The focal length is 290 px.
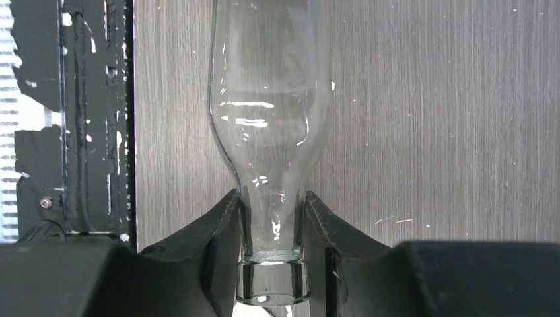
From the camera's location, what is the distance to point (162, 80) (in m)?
0.274

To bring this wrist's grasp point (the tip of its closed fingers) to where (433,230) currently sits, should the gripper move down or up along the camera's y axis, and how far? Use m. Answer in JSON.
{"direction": "down", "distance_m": 0.051}

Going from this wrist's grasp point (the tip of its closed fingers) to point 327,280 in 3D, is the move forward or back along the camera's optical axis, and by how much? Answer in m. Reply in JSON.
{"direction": "back", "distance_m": 0.077}

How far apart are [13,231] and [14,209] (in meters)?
0.022

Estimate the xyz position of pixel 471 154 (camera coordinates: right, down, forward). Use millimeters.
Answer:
(196, -7, 284)

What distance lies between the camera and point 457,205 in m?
0.286

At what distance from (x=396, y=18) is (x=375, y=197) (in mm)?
177

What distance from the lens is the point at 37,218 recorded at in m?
0.270

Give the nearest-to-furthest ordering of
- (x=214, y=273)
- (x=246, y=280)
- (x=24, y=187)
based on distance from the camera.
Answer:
(x=214, y=273) < (x=246, y=280) < (x=24, y=187)

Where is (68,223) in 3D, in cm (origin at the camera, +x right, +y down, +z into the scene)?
(-20.0, 5.9, 27.2)

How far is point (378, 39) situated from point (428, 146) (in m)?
0.116

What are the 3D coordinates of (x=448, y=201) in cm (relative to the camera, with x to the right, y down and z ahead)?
(17.3, 4.0, 28.5)

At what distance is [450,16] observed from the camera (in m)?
0.279

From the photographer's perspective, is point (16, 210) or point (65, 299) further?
point (16, 210)

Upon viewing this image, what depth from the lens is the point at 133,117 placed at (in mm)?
274

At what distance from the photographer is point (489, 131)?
11.18 inches

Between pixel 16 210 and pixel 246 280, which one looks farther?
pixel 16 210

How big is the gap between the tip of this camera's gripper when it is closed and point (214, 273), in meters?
0.073

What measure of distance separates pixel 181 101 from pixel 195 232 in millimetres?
212

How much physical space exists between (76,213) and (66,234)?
22mm

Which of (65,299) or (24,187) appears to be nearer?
(65,299)

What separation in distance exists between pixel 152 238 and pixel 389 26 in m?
0.311

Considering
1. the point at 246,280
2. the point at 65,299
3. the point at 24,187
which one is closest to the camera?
the point at 65,299

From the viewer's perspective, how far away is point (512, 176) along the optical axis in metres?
0.286

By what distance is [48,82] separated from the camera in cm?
26.7

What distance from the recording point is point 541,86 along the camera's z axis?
0.284 metres

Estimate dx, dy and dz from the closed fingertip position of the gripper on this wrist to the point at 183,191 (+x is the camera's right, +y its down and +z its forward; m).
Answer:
(-0.088, 0.010, 0.129)
